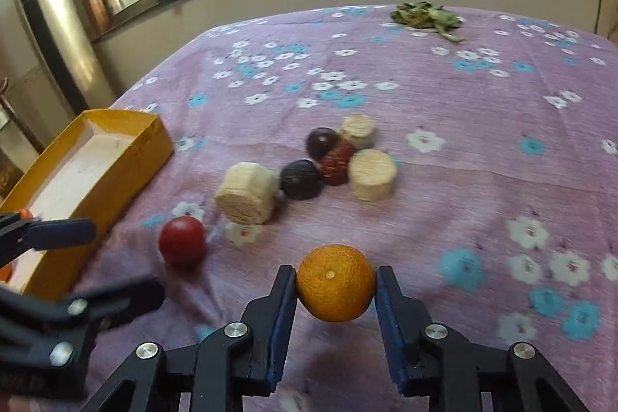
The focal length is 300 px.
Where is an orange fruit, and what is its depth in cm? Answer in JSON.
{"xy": [335, 277], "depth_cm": 10.5}
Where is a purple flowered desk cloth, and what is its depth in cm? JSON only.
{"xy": [516, 222], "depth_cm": 15.1}
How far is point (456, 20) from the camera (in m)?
0.370
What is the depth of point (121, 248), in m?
0.190
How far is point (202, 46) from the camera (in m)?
0.465
